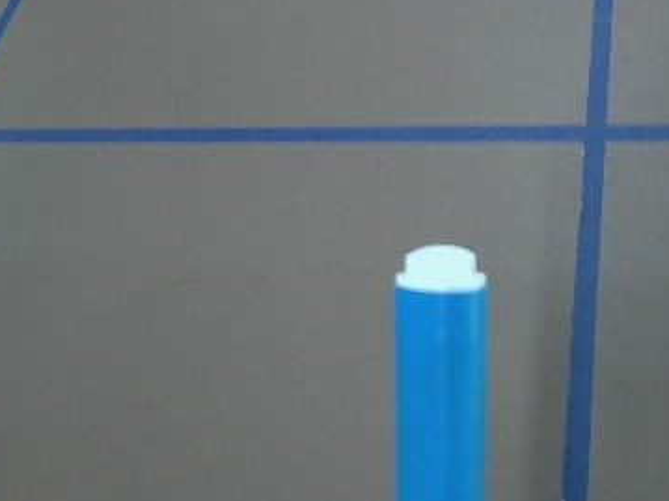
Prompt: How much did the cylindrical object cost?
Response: Can't tell from the photo.

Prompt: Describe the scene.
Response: A bright blue cylindrical object with a white end rises from the bottom edge of the view. Behind it is a plain grey surface crossed by darker blue lines, two of which cross near the upper right.

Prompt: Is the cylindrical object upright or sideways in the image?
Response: Upright in the image

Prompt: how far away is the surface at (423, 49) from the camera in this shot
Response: 0.482 meters

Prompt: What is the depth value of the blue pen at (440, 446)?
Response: 0.140 meters

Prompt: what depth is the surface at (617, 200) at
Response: 0.403 meters

